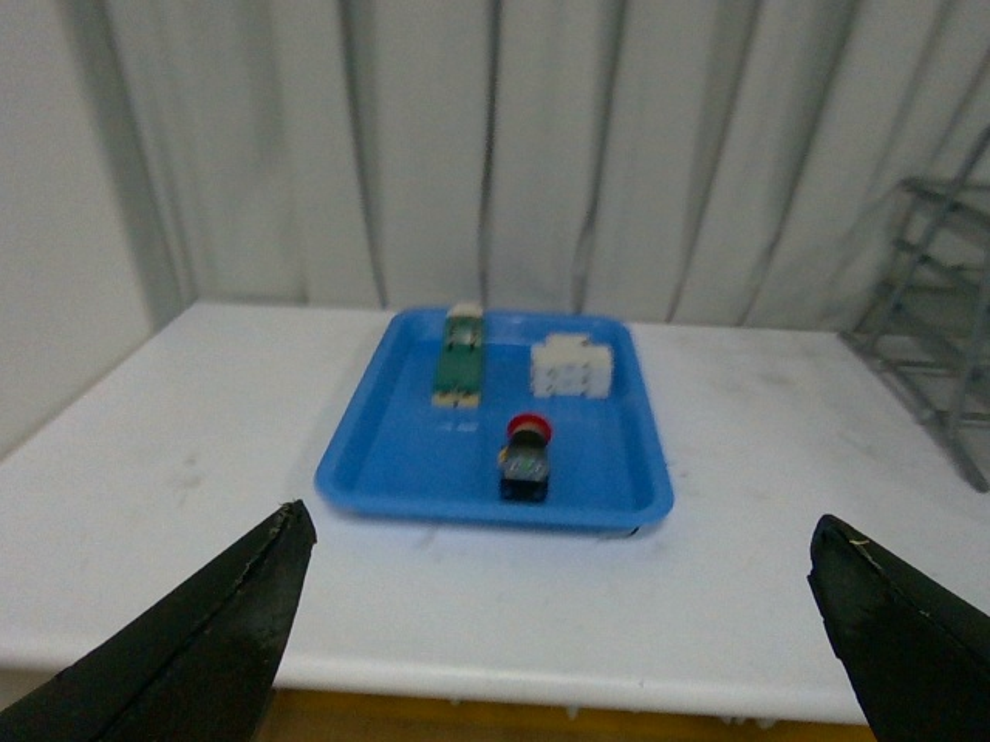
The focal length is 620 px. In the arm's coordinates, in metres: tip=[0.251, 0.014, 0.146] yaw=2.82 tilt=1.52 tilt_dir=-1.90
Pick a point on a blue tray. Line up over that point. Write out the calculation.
Blue tray: at (387, 464)
Going straight down, the gripper lands: below the picture
Error right in the picture ~ -0.083 m
Error up in the picture ~ 0.322 m
Picture right, in the arm's axes = (cos(yaw), sin(yaw)) = (cos(2.82), sin(2.82)) = (-0.949, 0.316)
Picture up, in the arm's axes = (-sin(yaw), cos(yaw)) = (-0.316, -0.949)
Move = error right * picture right + error up * picture up = -0.083 * (-0.949, 0.316) + 0.322 * (-0.316, -0.949) = (-0.023, -0.332) m
Target = tip + move = (0.251, 0.014) + (-0.023, -0.332) = (0.228, -0.318) m
Length of the move = sqrt((-0.023)**2 + (-0.332)**2) = 0.333 m
Lined up before the move (within 0.02 m)? 0.333 >= 0.02, so no
